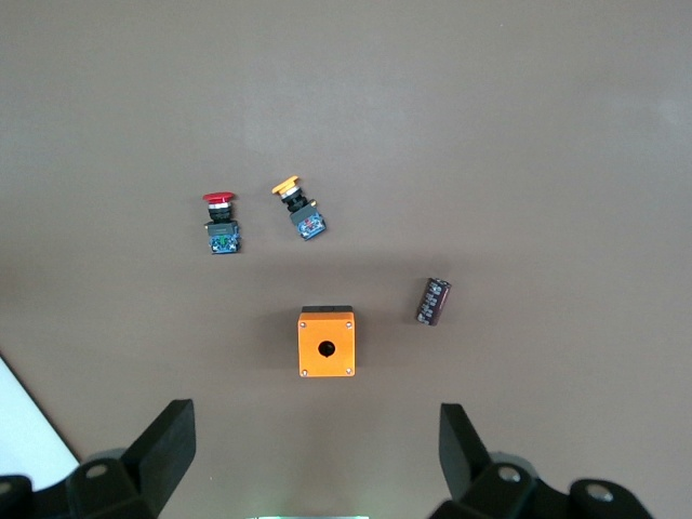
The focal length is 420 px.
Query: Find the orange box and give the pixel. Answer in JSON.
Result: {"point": [327, 343]}
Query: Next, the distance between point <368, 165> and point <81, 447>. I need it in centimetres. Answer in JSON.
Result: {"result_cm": 59.5}
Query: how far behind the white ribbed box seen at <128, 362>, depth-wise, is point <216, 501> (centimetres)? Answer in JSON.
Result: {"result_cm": null}
